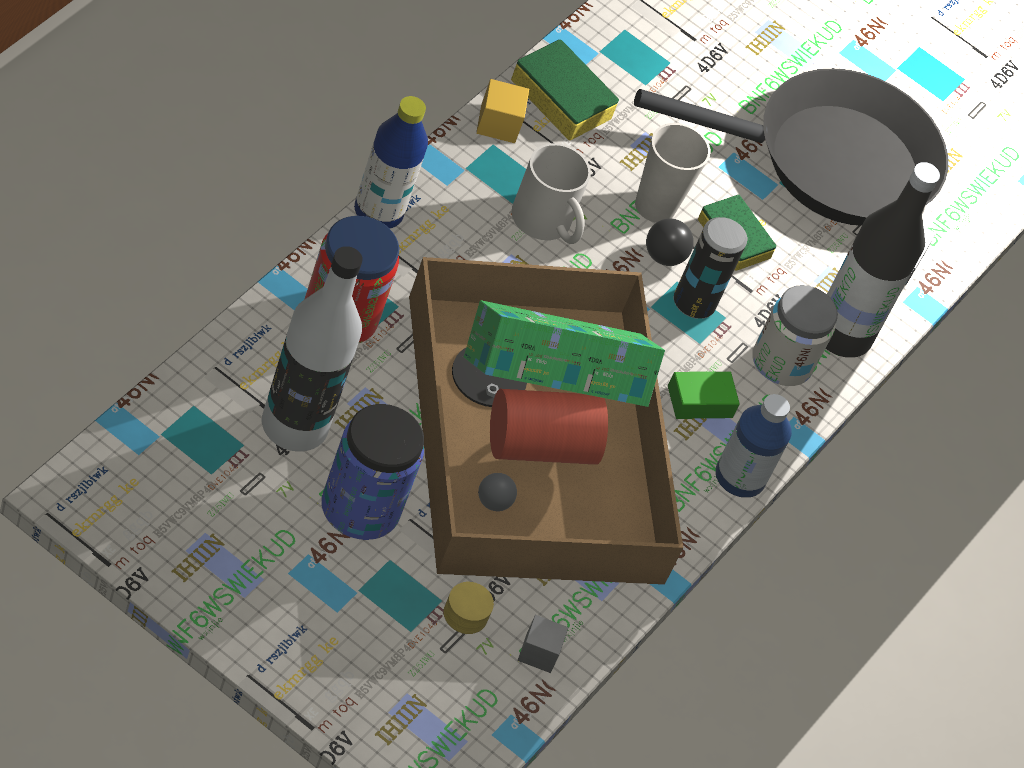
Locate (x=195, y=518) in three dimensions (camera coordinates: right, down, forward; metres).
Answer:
(-0.342, 0.145, 3.561)

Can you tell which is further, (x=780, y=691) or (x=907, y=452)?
(x=907, y=452)

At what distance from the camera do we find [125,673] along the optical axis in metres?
4.243

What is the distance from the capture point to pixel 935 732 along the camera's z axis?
4491 mm

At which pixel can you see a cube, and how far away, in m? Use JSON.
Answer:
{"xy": [543, 643], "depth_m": 3.526}

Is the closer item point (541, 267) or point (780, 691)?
point (541, 267)

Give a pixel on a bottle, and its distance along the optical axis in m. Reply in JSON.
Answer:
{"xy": [315, 360], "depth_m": 3.514}

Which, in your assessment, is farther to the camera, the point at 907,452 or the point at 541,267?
the point at 907,452

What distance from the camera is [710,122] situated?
158.24 inches

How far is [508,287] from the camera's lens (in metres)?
3.809

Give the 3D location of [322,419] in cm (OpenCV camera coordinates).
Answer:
(-20.7, 3.9, 360.8)

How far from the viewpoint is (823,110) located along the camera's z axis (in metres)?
4.144

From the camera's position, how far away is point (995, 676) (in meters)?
4.571

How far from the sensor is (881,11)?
4281mm

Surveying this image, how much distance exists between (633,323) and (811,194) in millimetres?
364

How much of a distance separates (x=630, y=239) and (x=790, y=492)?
0.840 meters

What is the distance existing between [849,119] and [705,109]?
0.745ft

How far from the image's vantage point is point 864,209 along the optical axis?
13.321 ft

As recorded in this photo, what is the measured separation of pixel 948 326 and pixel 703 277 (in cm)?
118.2
